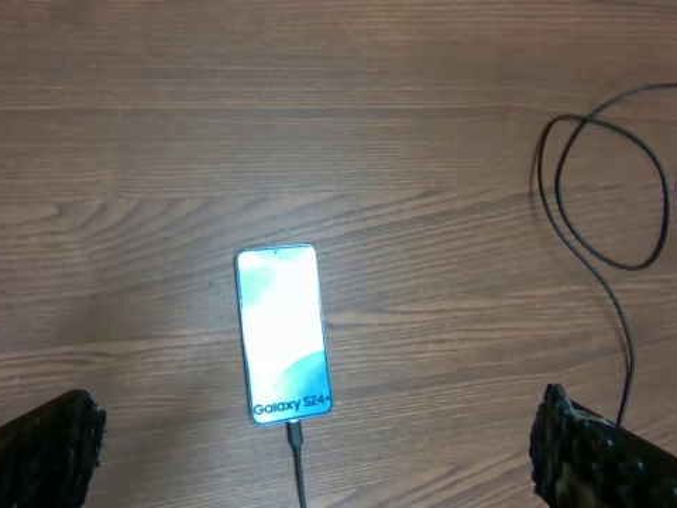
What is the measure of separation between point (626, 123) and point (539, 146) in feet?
0.487

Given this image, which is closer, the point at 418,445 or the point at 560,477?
the point at 560,477

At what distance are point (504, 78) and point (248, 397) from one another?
465 millimetres

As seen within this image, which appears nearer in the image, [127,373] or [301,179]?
[127,373]

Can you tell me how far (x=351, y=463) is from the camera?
1.407 feet

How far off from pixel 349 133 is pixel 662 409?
485 mm

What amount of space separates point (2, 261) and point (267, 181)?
23.8cm

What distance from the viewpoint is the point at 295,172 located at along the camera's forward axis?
459mm

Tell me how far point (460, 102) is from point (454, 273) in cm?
20.0

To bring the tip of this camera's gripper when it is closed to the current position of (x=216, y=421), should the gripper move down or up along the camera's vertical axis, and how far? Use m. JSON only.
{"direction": "down", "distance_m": 0.113}

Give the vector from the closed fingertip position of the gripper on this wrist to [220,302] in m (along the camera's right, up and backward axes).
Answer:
(-0.104, -0.011, -0.322)

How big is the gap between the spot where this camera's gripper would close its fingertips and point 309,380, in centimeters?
33.6

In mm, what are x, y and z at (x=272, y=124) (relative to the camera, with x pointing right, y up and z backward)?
(-66, 130, -460)

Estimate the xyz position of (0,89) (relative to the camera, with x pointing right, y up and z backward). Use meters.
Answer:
(-0.298, 0.145, -0.391)

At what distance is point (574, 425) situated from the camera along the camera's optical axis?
86 mm

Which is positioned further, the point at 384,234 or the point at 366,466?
the point at 384,234

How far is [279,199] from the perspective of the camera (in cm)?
44.9

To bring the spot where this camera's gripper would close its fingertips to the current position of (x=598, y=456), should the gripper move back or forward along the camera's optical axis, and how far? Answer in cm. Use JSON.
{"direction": "back", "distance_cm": 1.7}

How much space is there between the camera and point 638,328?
554mm

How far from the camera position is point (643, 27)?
64.4cm

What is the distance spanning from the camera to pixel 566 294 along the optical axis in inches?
20.92

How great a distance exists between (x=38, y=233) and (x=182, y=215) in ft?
0.394

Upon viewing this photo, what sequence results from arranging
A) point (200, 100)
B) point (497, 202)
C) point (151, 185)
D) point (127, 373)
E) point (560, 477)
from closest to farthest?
point (560, 477) < point (127, 373) < point (151, 185) < point (200, 100) < point (497, 202)

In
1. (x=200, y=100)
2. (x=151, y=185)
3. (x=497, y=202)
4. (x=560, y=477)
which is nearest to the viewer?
(x=560, y=477)

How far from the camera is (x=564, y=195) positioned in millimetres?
554

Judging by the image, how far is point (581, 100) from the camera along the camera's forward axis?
587 millimetres

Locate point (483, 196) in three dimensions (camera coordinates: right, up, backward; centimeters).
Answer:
(16.1, 6.4, -51.9)
